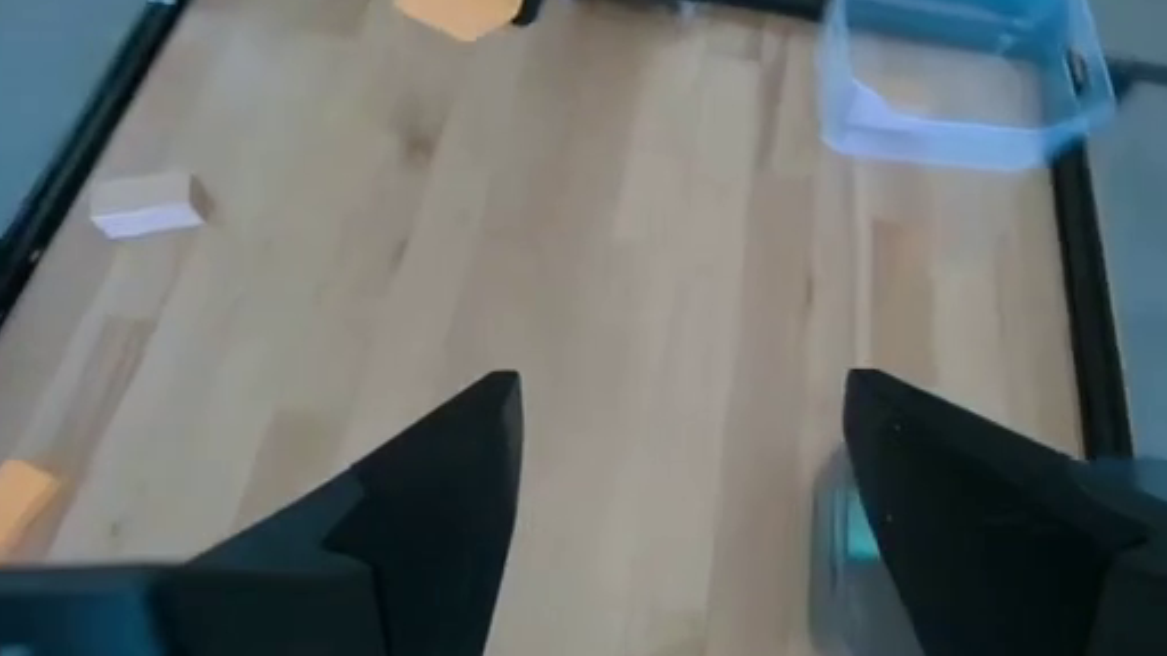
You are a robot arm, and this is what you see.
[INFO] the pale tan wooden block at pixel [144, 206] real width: 3.7 centimeters
